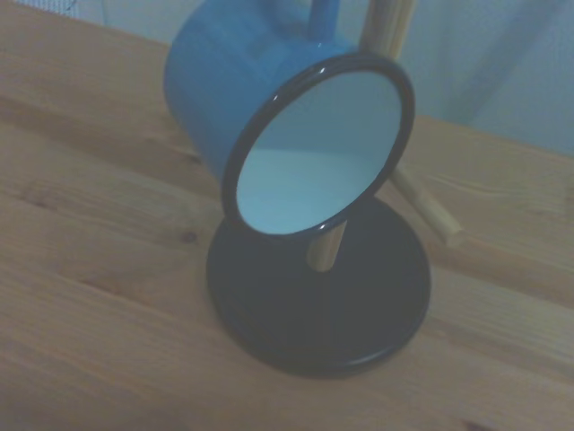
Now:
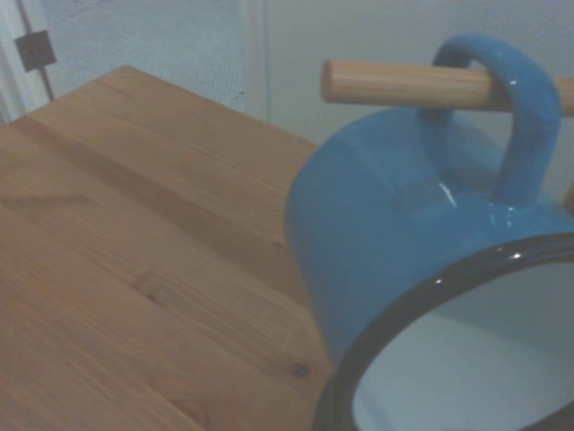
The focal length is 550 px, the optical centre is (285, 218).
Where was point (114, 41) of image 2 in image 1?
out of view
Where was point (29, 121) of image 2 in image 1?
out of view
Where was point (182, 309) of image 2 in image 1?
[72, 208]
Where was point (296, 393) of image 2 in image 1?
[189, 254]
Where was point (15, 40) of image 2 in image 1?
out of view
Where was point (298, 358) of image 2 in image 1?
[185, 228]
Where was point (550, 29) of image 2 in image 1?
out of view
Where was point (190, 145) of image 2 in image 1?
[39, 60]
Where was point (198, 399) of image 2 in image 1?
[106, 274]
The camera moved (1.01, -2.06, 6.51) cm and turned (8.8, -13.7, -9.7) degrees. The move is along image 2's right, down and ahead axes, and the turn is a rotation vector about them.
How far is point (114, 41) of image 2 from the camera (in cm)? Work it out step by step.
Match in image 1: out of view, so can't triangulate
Depth ~ 221.1 cm
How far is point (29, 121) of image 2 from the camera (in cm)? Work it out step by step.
Match in image 1: out of view, so can't triangulate
Depth ~ 52.5 cm
